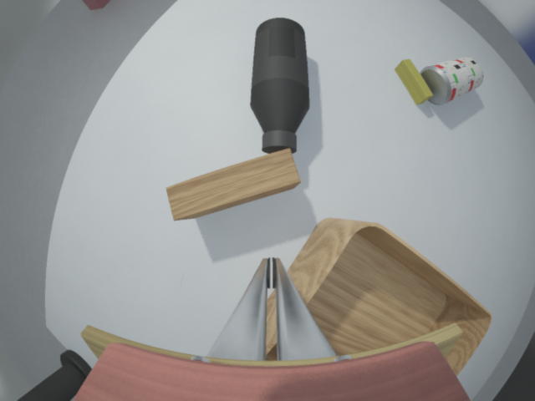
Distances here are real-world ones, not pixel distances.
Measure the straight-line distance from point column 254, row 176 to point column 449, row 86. Approximately 9.9 inches
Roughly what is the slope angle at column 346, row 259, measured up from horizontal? Approximately 0 degrees
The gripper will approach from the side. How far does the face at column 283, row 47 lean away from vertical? Approximately 86 degrees
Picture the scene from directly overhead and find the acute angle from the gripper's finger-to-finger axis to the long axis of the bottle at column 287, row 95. Approximately 88 degrees
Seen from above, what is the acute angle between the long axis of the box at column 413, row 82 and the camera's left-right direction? Approximately 66 degrees
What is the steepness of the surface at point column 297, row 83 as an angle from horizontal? Approximately 30 degrees
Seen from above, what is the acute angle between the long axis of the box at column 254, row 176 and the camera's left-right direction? Approximately 17 degrees
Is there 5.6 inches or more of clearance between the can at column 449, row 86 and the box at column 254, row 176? Yes
